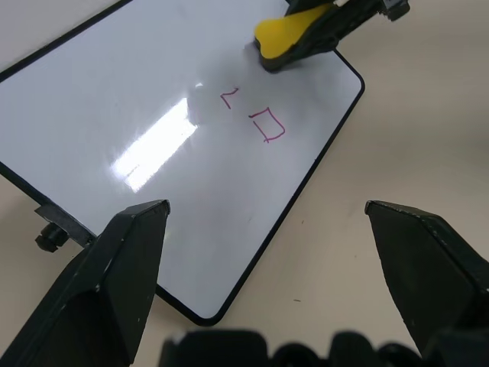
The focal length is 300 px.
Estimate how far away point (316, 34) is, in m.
0.215
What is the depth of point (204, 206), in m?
0.201
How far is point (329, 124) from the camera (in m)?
0.268
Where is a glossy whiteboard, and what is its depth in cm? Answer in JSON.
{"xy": [157, 105], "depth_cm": 20.1}
